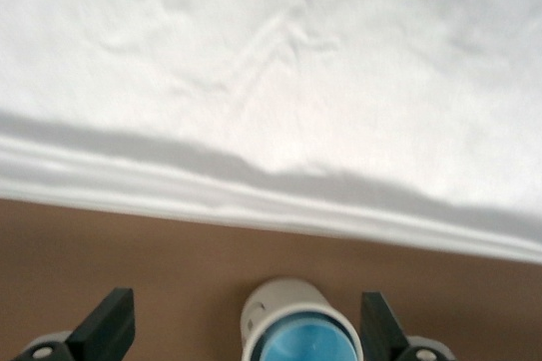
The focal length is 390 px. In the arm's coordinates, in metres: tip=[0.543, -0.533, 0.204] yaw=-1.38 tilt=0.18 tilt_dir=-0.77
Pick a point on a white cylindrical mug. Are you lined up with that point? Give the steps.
White cylindrical mug: pixel (301, 347)
Going straight down, the gripper lands at: (230, 232)
Offset right in the picture ~ 0.049 m
Offset up in the picture ~ -0.077 m
Picture right, in the arm's axes = (cos(yaw), sin(yaw)) = (cos(-1.38), sin(-1.38)) = (0.190, -0.982)
Picture up, in the arm's axes = (-sin(yaw), cos(yaw)) = (0.982, 0.190)
Move = offset right * picture right + offset up * picture up = 0.049 * (0.190, -0.982) + (-0.077) * (0.982, 0.190) = (-0.066, -0.063) m
Goal = tip + move = (0.543, -0.533) + (-0.066, -0.063) = (0.477, -0.596) m
Length of the move = sqrt((-0.066)**2 + (-0.063)**2) = 0.091 m
Lined up (within 0.02 m)? 0.091 >= 0.02, so no
